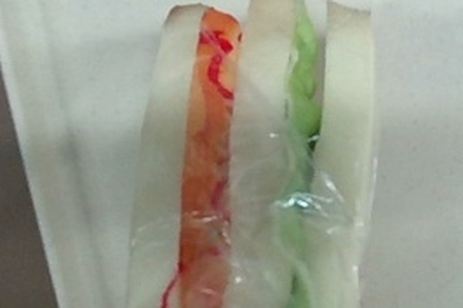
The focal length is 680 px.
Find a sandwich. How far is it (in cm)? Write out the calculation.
Position in the image: (248, 293)
Edges: (130, 276), (357, 299)
Size in pixels = sqrt((357 - 130)^2 + (299 - 276)^2) = 228 px
Real size ≈ 3.6 cm
Depth = focal length * real size / size in pixels = 680 * 3.6 / 228 = 10.7 cm
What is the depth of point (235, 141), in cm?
11.4
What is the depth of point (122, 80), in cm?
20.8
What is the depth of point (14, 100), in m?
0.211
